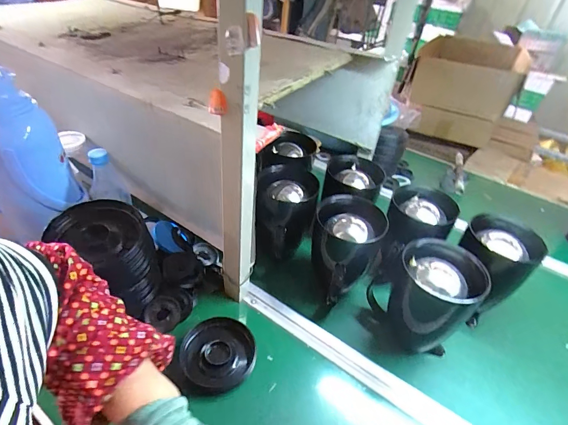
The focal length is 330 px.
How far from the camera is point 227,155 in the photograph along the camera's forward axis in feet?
1.748

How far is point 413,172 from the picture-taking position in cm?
114.3

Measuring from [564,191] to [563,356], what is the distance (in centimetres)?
98.0

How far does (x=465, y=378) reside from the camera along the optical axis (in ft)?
1.930

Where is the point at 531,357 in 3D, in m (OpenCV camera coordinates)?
(0.481, 0.282, 0.649)

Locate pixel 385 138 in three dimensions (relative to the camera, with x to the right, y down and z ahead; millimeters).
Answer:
(305, -224, 1003)

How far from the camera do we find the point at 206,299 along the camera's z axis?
638mm

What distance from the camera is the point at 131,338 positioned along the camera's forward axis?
0.331 meters

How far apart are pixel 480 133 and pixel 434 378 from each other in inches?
52.42

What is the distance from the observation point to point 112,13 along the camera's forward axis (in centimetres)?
113.6

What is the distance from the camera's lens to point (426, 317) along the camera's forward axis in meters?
0.560

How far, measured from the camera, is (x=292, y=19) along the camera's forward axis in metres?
1.479

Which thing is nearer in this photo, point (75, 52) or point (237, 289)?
point (237, 289)

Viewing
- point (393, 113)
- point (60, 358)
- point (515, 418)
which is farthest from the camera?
point (393, 113)

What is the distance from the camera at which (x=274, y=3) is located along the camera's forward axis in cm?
139.3

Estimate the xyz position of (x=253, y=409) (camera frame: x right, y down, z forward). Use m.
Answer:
(-0.046, 0.301, 0.510)

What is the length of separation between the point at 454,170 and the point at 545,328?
0.539 m

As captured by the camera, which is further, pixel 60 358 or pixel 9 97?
pixel 9 97

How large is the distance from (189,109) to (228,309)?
36.7 cm

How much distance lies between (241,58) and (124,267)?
0.372 meters

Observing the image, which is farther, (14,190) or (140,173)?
(140,173)

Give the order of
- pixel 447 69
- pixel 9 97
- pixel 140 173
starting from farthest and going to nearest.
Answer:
1. pixel 447 69
2. pixel 140 173
3. pixel 9 97

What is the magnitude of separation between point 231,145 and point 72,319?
0.302m
